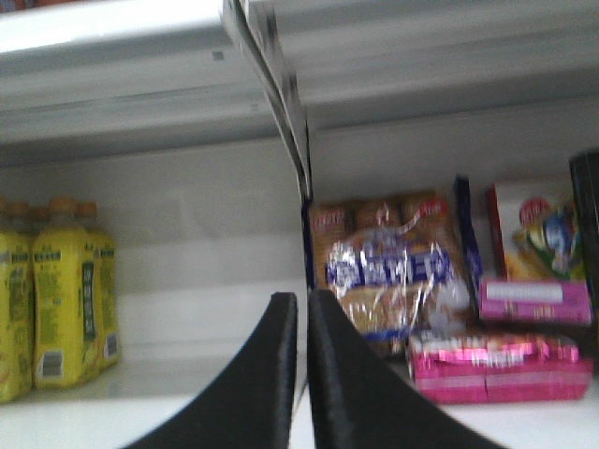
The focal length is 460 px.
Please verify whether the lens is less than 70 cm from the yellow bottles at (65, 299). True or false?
true
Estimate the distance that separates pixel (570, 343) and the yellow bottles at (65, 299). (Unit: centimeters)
49.7 cm
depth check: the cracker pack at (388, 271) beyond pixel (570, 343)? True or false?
true
